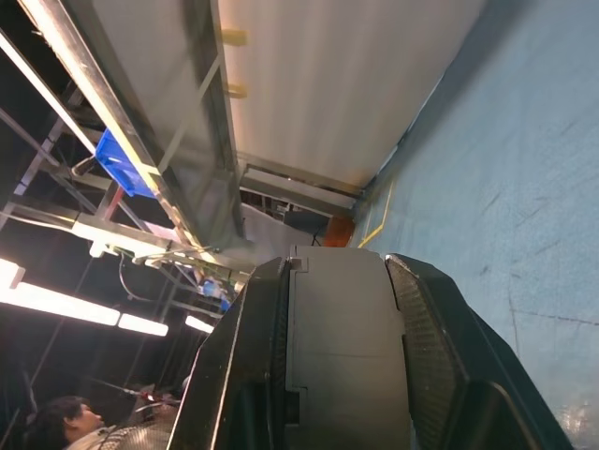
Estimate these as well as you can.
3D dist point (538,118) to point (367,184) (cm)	76.2
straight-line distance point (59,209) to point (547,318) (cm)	110.9
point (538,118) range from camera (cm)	30.2
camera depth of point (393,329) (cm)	7.9
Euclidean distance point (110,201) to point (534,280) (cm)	102.9
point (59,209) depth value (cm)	99.1
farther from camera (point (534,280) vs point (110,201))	point (110,201)
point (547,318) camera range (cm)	22.2
